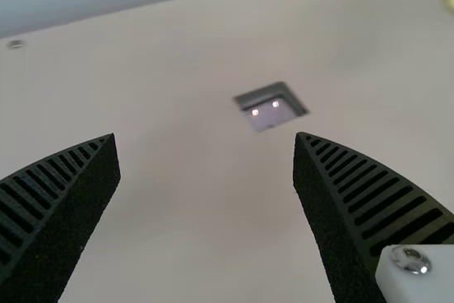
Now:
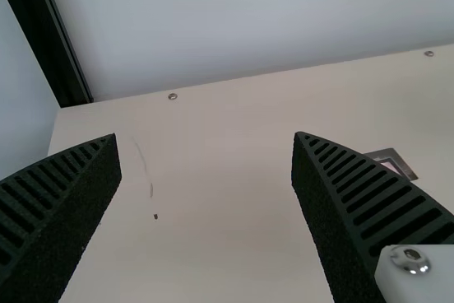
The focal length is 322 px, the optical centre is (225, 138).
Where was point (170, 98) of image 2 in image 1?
[12, 47]
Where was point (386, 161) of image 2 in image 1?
[278, 98]
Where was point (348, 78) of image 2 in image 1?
[236, 6]
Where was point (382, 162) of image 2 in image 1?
[274, 100]
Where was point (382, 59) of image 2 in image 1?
out of view
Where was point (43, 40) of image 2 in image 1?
out of view
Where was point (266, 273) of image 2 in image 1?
[133, 255]
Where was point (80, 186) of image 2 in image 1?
on the gripper
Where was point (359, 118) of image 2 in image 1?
[248, 50]
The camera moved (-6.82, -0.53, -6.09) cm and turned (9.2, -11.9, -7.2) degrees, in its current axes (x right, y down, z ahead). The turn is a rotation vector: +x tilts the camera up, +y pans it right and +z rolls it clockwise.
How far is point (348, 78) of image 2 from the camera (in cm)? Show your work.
Match in image 1: (236, 6)
Lens distortion: small
With the camera's turn undone = (236, 6) rotated by (-9.2, 11.9, 7.2) degrees = (315, 66)
Disparity in x = 315 − 348 = -33 px
Pixels from centre = 315 − 225 = 90 px
Depth = (focal length × move right − pixels from centre × move ahead) / disparity = (322 × (-6.82) − 90 × (-6.09)) / (-33) = (-2196.04 − (-548.1)) / (-33) = -1647.94 / (-33) = 49.9 cm
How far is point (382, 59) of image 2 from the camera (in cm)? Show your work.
Match in image 1: out of view, so can't triangulate
Estimated depth ≈ 53.3 cm
